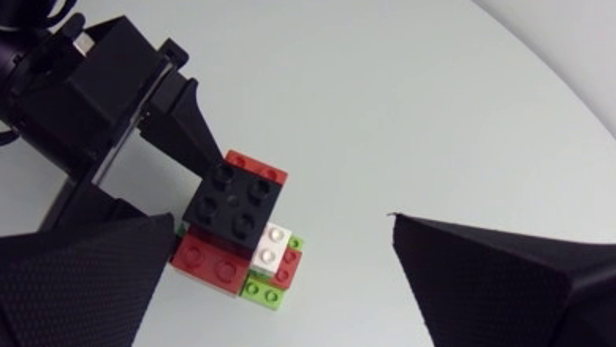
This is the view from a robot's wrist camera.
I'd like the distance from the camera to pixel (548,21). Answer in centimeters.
~49.3 centimeters
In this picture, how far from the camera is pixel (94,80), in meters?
~0.116 meters
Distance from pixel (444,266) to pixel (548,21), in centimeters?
~63.5 centimeters
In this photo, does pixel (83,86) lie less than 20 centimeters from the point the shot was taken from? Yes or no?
Yes
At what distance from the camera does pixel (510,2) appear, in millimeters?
~527 millimeters
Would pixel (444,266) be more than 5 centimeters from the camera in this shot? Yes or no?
Yes
